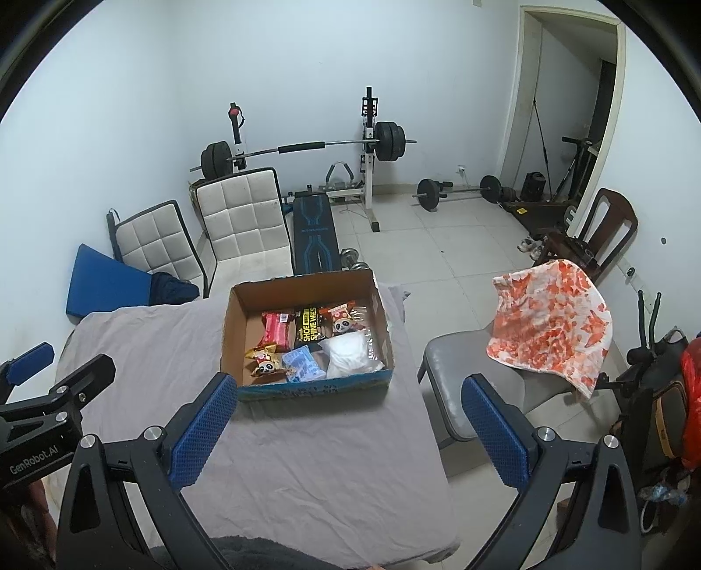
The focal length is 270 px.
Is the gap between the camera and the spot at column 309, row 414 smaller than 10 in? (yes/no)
no
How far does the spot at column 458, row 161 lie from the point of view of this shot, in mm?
about 2148 mm
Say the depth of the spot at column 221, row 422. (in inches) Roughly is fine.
about 4 in
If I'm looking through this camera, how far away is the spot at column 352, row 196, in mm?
about 2265 mm
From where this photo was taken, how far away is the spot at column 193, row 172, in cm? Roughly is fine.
about 170 cm
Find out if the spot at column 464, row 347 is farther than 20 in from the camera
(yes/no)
yes
